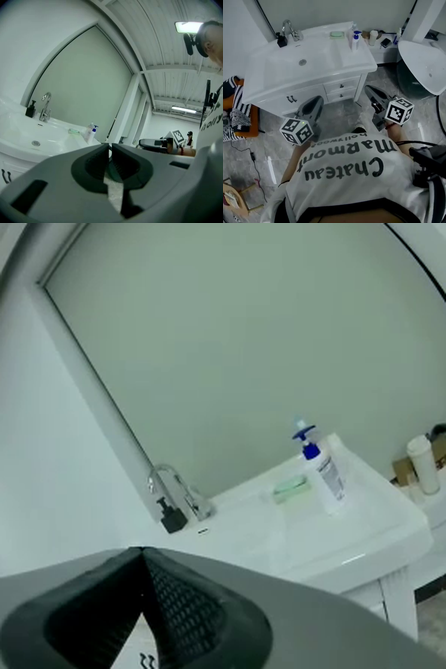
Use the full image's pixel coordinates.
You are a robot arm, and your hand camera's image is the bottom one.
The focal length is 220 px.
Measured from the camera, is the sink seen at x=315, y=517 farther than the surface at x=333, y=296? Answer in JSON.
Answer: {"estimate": false}
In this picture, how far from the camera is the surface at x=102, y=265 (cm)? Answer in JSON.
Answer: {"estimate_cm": 88.6}
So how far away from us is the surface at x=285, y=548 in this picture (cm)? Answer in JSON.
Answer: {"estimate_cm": 42.4}
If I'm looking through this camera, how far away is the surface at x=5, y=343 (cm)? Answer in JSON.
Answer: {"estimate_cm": 94.5}
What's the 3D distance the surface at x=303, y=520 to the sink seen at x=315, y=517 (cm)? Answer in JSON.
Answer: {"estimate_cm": 3.2}
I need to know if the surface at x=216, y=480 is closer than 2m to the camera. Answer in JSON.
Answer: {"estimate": true}
